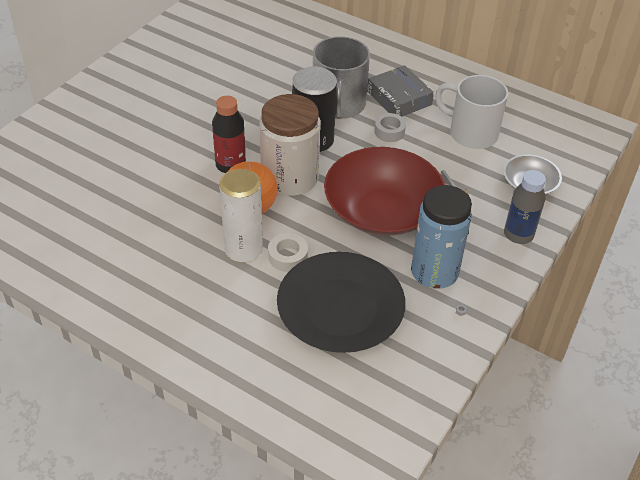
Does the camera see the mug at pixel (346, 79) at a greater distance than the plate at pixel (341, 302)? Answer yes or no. Yes.
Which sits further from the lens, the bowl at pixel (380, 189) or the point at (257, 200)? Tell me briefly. Probably the bowl at pixel (380, 189).
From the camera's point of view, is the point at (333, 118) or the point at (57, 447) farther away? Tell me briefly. the point at (57, 447)
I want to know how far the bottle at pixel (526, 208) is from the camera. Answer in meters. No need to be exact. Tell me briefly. Somewhere near 1.2 m.
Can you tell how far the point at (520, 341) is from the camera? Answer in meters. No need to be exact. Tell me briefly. It's 2.2 m away.
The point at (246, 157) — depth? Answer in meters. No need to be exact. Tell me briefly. Maybe 1.4 m.
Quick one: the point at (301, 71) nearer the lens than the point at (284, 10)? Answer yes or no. Yes.
